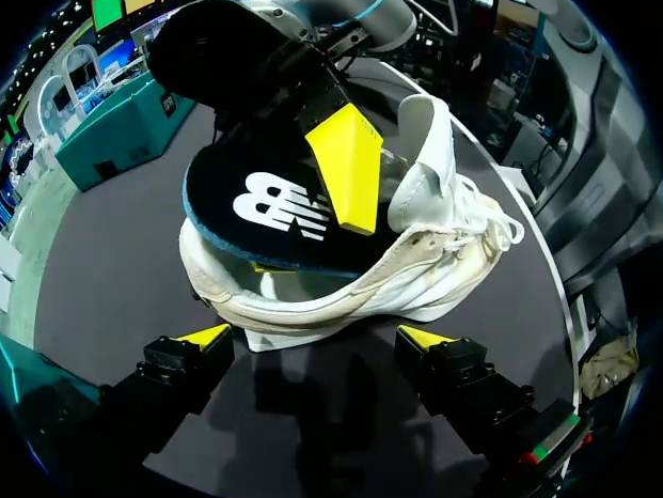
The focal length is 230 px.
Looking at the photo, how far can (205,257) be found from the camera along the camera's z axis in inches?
3.51

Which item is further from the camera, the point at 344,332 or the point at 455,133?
the point at 455,133

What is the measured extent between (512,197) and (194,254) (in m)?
0.432

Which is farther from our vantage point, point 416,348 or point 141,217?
point 141,217

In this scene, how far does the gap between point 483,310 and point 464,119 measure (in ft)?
8.273

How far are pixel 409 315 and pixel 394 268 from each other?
0.292ft

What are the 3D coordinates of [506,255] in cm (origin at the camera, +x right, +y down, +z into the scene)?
(22.6, 0.9, 22.7)

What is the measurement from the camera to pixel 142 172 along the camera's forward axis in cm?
28.7

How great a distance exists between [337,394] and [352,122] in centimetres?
18.4

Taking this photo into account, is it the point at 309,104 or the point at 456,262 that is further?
the point at 456,262

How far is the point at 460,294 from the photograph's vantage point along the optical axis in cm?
16.6

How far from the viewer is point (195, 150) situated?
0.308m

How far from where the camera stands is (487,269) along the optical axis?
166 mm

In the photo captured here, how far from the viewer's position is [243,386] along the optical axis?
0.154 meters

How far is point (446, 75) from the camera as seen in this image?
1808mm

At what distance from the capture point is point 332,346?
0.176 metres

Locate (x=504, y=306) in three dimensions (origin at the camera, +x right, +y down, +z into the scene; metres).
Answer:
(0.196, 0.064, 0.194)
